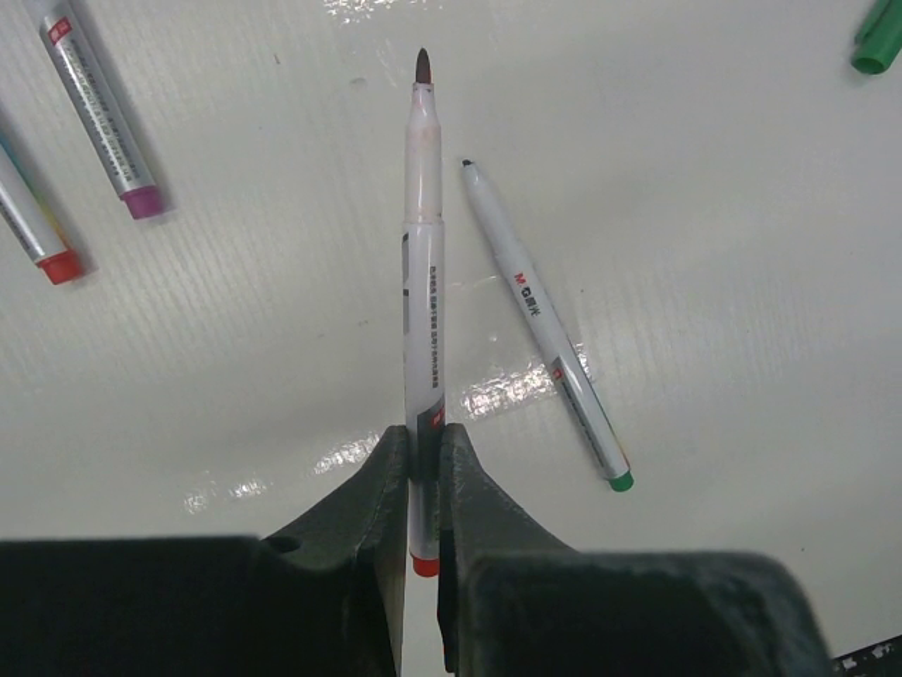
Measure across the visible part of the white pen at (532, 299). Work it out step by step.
Actual size ≈ 12.9 cm
Edge pixels: (465, 161), (624, 489)
Size in the image = √((624 - 465)² + (489 - 161)²) = 365 px
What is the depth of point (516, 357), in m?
0.191
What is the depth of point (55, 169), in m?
0.160
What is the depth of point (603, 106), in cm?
17.5
